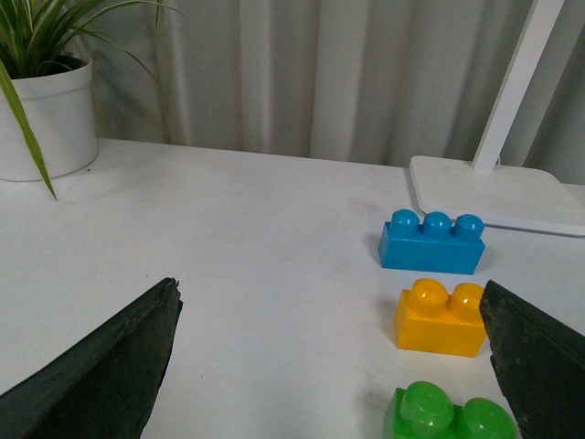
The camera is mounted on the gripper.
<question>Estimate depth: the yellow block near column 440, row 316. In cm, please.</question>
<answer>27.3</answer>
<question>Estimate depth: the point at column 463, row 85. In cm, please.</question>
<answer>55.7</answer>
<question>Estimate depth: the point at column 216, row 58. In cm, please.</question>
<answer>59.4</answer>
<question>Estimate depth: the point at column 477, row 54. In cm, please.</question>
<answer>54.1</answer>
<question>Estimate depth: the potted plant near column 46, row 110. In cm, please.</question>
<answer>42.9</answer>
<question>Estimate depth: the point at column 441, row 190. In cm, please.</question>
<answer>48.9</answer>
